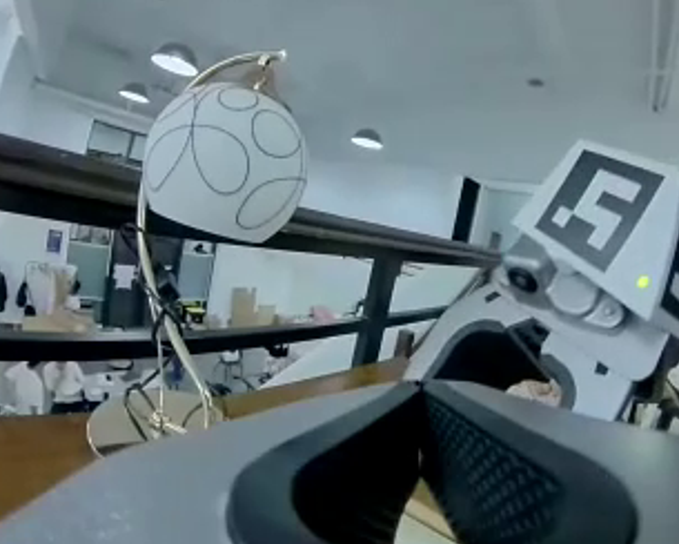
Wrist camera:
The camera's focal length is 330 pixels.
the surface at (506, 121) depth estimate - 5.00 m.
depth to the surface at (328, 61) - 5.14 m.
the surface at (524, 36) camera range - 2.96 m.
